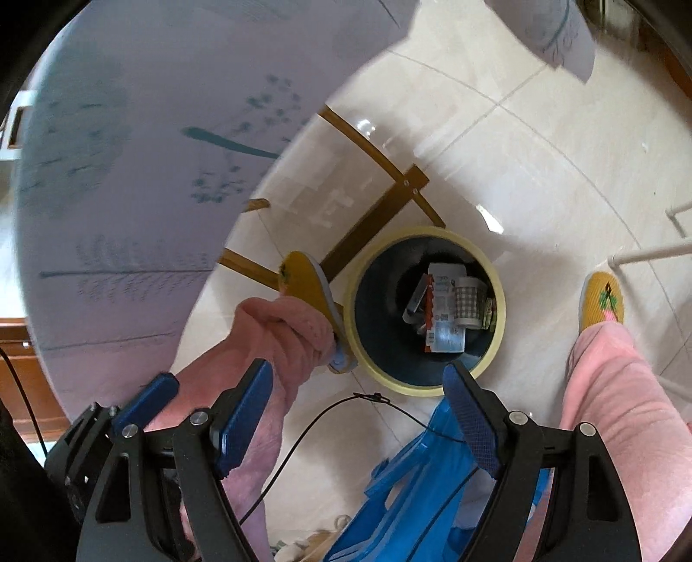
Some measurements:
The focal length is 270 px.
| point (563, 388)/point (281, 111) farther from lens | point (563, 388) |
| range to point (188, 253) (centimetres) | 14.6 |
| farther from viewpoint point (527, 249) vs point (366, 357) | point (527, 249) |
| depth at point (517, 130) (centimetres) | 44.6 |
| distance camera to point (369, 343) (centimetres) | 42.3 |
| real distance point (188, 253) to point (563, 388) (centimetres) | 65.3 |
| range point (281, 111) to point (517, 130) (centimetres) | 60.0 |
